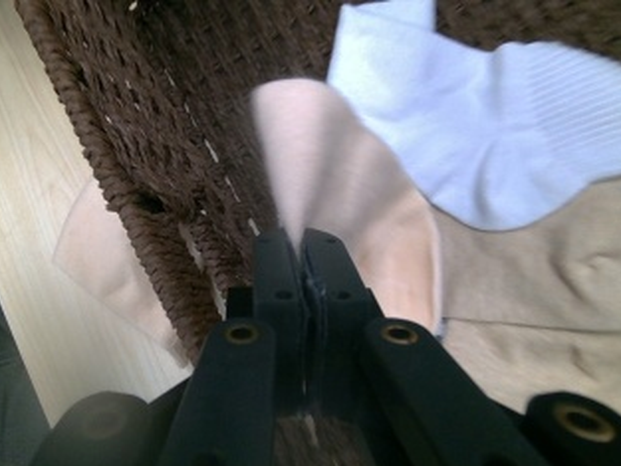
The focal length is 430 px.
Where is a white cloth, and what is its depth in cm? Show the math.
Pixel: (522, 121)
Edge pixels: (466, 222), (522, 44)
Size in pixels = sqrt((522 - 466)**2 + (222 - 44)**2) = 187 px
True size ~ 8.3 cm
Distance = focal length * true size / size in pixels = 430 * 8.3 / 187 = 19.1 cm
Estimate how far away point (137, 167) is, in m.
0.16
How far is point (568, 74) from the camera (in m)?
0.18
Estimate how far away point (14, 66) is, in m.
0.29
